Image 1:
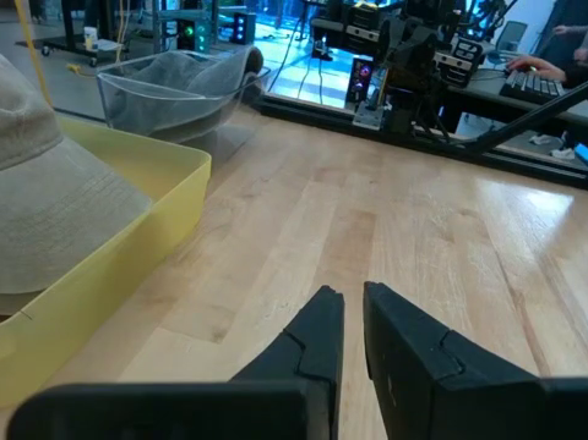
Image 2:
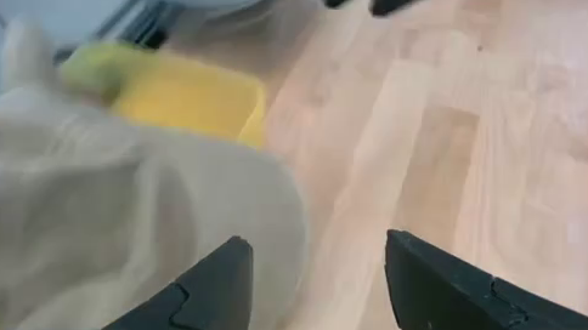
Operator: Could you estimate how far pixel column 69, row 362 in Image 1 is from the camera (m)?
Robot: Approximately 0.244 m
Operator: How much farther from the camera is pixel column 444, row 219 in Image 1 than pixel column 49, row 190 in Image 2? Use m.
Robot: 0.300 m
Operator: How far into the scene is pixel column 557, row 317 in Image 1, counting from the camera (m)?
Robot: Approximately 0.350 m
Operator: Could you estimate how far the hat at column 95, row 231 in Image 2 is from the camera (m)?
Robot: Approximately 0.187 m
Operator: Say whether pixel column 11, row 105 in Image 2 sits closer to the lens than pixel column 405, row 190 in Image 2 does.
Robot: Yep
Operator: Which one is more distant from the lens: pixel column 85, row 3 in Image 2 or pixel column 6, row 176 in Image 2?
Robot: Pixel column 85, row 3 in Image 2
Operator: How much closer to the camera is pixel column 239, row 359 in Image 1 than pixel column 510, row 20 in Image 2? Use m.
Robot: 0.184 m
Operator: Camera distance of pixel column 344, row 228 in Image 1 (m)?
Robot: Approximately 0.431 m
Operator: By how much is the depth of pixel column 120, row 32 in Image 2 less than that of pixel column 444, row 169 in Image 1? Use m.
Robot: 0.203 m
